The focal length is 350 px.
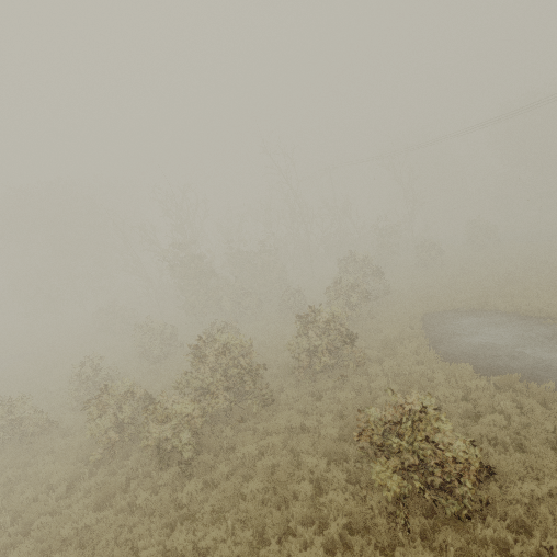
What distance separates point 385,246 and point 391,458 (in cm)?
2573

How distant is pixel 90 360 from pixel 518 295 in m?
21.9

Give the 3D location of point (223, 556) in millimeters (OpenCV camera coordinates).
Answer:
(-990, 5139, 6607)

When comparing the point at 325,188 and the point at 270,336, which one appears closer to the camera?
the point at 270,336

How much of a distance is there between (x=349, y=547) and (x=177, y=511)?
169 inches

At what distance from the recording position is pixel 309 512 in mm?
7310

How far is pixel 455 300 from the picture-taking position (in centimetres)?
1960

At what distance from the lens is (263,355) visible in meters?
17.7

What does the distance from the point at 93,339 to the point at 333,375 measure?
22.4 m

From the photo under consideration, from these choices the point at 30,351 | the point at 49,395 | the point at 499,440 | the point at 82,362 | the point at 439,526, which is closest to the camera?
the point at 439,526

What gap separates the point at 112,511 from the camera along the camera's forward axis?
28.9 feet

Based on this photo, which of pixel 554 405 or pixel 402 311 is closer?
pixel 554 405

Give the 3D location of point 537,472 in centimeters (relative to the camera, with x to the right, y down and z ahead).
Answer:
(543, 405, 690)

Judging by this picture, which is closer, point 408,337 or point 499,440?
point 499,440

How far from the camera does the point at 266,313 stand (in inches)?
1016

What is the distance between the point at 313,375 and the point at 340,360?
134cm

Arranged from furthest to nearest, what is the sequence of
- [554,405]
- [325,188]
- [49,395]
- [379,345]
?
[325,188] → [49,395] → [379,345] → [554,405]

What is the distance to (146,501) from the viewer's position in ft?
29.4

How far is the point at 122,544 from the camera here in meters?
8.00
